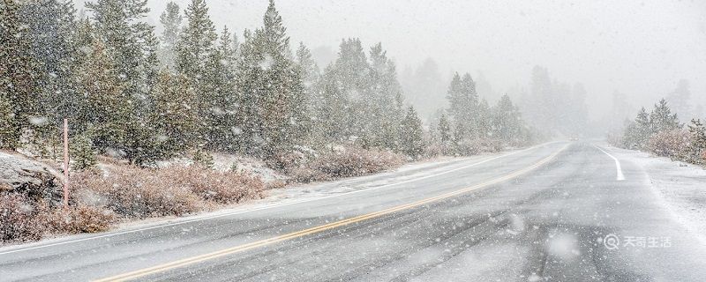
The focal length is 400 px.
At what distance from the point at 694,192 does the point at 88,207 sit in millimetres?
17598

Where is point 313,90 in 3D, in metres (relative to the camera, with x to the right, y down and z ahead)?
(-6.02, -7.78, 62.12)

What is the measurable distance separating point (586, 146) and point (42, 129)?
56.3m

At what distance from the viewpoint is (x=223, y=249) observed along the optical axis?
7250mm

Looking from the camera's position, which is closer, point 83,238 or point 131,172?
point 83,238

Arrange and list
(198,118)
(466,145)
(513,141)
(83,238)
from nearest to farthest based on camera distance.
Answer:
(83,238) → (198,118) → (466,145) → (513,141)

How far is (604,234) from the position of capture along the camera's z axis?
7.68 metres

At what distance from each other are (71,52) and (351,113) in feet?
77.6

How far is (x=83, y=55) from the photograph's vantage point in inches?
984

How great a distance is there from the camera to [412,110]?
35000 mm

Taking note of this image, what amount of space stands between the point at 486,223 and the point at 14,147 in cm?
1612

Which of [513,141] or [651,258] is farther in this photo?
[513,141]

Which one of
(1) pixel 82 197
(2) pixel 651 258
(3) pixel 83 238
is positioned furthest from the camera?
(1) pixel 82 197

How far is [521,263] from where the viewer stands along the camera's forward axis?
6.07 meters

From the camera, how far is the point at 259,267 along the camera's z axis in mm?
6074

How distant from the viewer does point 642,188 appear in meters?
14.0

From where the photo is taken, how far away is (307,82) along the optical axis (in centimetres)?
7388

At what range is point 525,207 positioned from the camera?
10883 millimetres

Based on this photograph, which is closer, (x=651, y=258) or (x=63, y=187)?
(x=651, y=258)

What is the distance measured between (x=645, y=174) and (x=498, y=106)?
64.2m

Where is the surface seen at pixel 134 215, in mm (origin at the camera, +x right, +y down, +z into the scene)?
(-6350, 2168, 11773)

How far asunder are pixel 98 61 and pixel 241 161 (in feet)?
29.8

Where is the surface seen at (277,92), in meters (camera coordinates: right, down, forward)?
(-4.81, -3.12, 25.81)
